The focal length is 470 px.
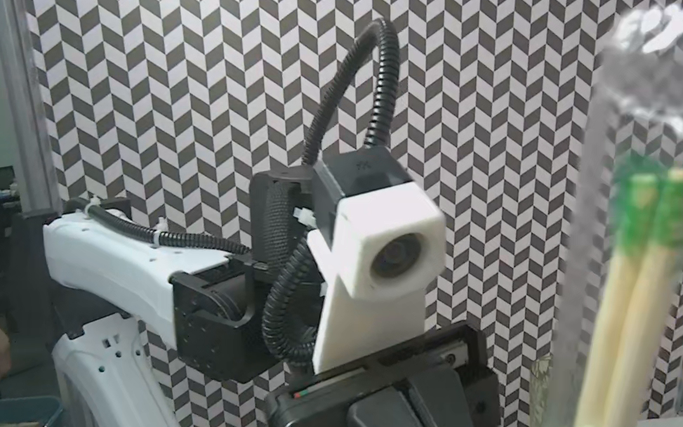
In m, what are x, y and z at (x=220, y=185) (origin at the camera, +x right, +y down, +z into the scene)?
(-0.171, -0.036, 0.688)

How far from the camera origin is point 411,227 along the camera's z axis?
148 millimetres

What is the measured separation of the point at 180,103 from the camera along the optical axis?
2.171 ft

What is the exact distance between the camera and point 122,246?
0.35 meters

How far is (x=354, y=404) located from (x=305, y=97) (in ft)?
1.78

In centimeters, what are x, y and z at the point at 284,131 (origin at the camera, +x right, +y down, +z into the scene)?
(-7.7, -10.6, 67.7)

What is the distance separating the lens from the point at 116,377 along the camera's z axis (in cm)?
43.8

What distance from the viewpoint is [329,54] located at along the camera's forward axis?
0.66 m

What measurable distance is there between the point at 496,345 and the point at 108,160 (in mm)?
652

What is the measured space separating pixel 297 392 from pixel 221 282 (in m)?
0.12

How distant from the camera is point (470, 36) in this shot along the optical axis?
0.66m

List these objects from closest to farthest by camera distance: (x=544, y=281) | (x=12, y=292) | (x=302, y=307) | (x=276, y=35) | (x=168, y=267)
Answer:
(x=302, y=307), (x=168, y=267), (x=12, y=292), (x=276, y=35), (x=544, y=281)

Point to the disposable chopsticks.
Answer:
(615, 322)

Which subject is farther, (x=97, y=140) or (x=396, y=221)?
(x=97, y=140)

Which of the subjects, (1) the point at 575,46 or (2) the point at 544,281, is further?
(2) the point at 544,281

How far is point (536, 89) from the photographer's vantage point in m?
0.68

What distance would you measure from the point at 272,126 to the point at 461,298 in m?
0.39

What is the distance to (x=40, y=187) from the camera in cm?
66.2
